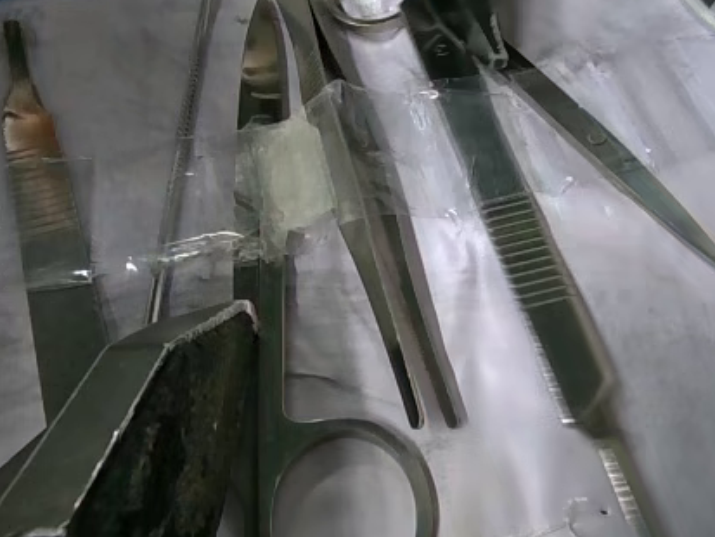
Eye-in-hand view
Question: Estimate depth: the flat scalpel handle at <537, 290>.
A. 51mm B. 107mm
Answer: B. 107mm

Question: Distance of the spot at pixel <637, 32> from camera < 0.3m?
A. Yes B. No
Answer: A. Yes

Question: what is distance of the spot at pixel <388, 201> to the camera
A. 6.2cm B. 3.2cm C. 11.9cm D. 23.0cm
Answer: C. 11.9cm

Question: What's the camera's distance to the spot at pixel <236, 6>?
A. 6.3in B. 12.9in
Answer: A. 6.3in

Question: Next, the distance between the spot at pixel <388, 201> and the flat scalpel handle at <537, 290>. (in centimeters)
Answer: 3.0cm.

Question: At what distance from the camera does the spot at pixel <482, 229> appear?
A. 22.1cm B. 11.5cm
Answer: B. 11.5cm

